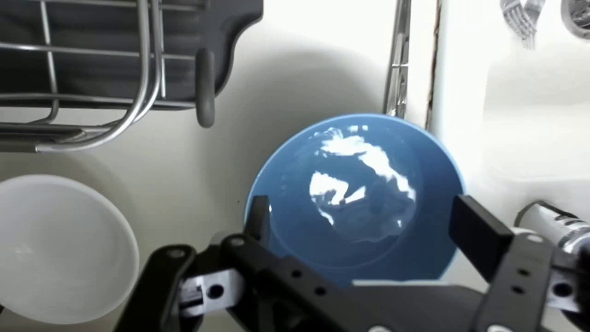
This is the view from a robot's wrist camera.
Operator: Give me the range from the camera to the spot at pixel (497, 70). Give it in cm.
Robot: 29.0
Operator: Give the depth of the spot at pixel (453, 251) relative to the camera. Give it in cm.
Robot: 27.1
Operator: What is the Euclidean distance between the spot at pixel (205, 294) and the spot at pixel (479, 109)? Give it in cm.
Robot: 27.6
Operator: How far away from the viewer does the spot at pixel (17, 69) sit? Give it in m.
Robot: 0.225
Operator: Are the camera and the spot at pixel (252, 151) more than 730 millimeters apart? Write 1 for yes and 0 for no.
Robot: 0
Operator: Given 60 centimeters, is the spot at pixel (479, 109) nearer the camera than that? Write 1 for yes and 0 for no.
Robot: 1
